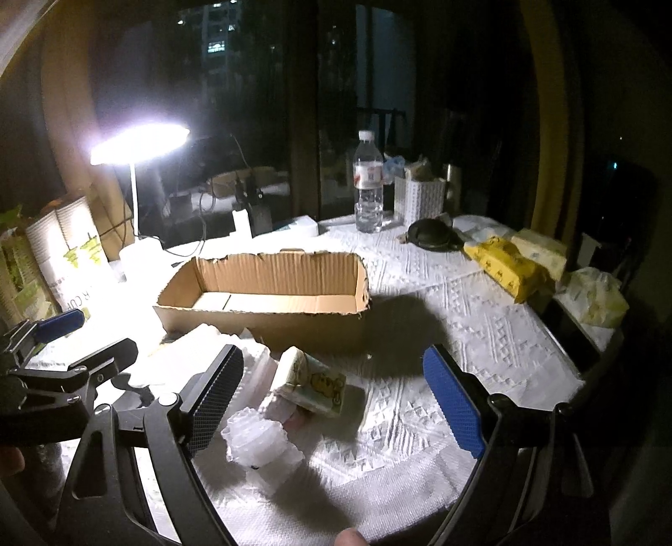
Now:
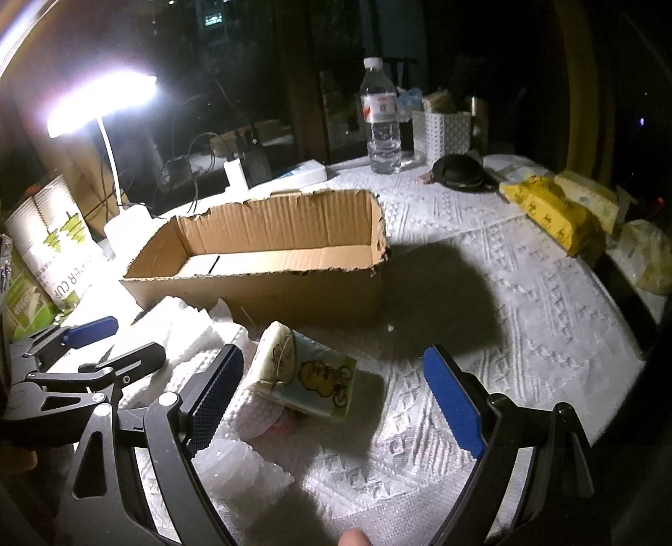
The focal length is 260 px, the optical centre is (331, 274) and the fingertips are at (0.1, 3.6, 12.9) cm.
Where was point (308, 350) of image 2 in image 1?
[315, 366]
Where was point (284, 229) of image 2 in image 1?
[288, 279]
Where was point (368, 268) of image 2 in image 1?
[357, 313]
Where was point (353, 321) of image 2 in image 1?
[343, 350]
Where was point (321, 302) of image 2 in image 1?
[321, 335]
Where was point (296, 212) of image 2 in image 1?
[299, 267]
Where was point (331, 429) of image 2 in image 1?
[329, 423]
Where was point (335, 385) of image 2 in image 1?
[333, 390]
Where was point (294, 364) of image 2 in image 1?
[307, 374]
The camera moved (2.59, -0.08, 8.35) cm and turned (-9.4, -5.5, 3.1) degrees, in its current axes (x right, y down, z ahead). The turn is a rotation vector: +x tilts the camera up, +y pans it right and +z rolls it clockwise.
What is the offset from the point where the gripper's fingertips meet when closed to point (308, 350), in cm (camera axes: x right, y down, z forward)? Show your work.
Match in image 1: (315, 366)
Lens distortion: small
Without the rotation = (315, 366) rotated by (9.4, 5.5, -3.1) degrees = (344, 320)
Disparity in x = 344 - 308 = 36 px
Pixels from centre = 344 - 331 = 13 px
Depth = (focal length × move right - pixels from centre × move ahead) / disparity = (260 × 2.59 - 13 × 8.35) / 36 = (673.4 - 108.55) / 36 = 564.85 / 36 = 15.7 cm
Right of the camera ≈ -1.5 cm
Down from the camera ≈ 4.8 cm
From the fingertips = (right, down, depth) - fingertips = (-1.5, 4.8, 15.7) - (0.1, 3.6, 12.9) = (-1.6, 1.2, 2.8) cm
Between the fingers? no
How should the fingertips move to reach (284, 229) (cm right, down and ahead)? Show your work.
Match in image 1: (288, 279)
Lens distortion: small
Without the rotation = (288, 279) rotated by (9.4, 5.5, -3.1) degrees = (312, 238)
Disparity in x = 312 - 284 = 28 px
Pixels from centre = 312 - 331 = -19 px
Depth = (focal length × move right - pixels from centre × move ahead) / disparity = (260 × 2.59 - (-19) × 8.35) / 28 = (673.4 - (-158.65)) / 28 = 832.05 / 28 = 29.7 cm
Right of the camera = (x - centre x) × depth / focal length = (284 - 331) × 29.7 / 260 = -5.4 cm
Down from the camera = (y - centre y) × depth / focal length = (229 - 274) × 29.7 / 260 = -5.1 cm
From the fingertips = (right, down, depth) - fingertips = (-5.4, -5.1, 29.7) - (0.1, 3.6, 12.9) = (-5.5, -8.7, 16.8) cm
Between the fingers? no
